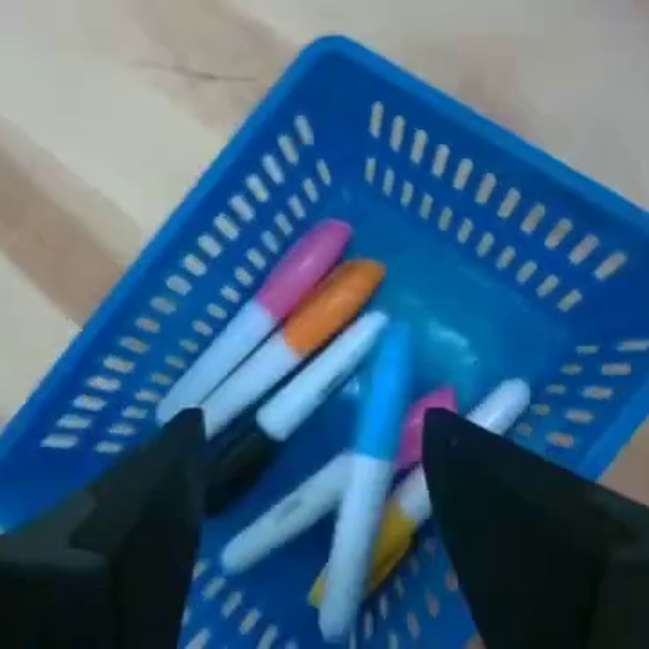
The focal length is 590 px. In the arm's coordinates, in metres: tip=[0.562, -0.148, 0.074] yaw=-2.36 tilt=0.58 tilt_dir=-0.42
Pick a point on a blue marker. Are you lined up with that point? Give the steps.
Blue marker: pixel (390, 379)
Where the gripper would land: (349, 430)
Error right in the picture: about 0.013 m
Error up in the picture: about 0.015 m
Picture right, in the arm's axes = (cos(yaw), sin(yaw)) = (cos(-2.36), sin(-2.36)) = (-0.710, -0.704)
Picture up, in the arm's axes = (-sin(yaw), cos(yaw)) = (0.704, -0.710)
Move = error right * picture right + error up * picture up = 0.013 * (-0.710, -0.704) + 0.015 * (0.704, -0.710) = (0.001, -0.020) m
New position = tip + move = (0.562, -0.148) + (0.001, -0.020) = (0.563, -0.168) m
Length of the move = sqrt(0.001^2 + (-0.020)^2) = 0.02002 m
Lined up (within 0.02 m)? 0.02002 >= 0.02, so no
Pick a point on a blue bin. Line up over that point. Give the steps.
Blue bin: pixel (550, 287)
Where the gripper would land: (349, 430)
Error right in the picture: about 0.058 m
Error up in the picture: about 0.040 m
Picture right, in the arm's axes = (cos(yaw), sin(yaw)) = (cos(-2.36), sin(-2.36)) = (-0.710, -0.704)
Picture up, in the arm's axes = (-sin(yaw), cos(yaw)) = (0.704, -0.710)
Move = error right * picture right + error up * picture up = 0.058 * (-0.710, -0.704) + 0.040 * (0.704, -0.710) = (-0.013, -0.069) m
New position = tip + move = (0.562, -0.148) + (-0.013, -0.069) = (0.549, -0.217) m
Length of the move = sqrt((-0.013)^2 + (-0.069)^2) = 0.070 m
Lined up before the move (within 0.02 m)? 0.070 >= 0.02, so no
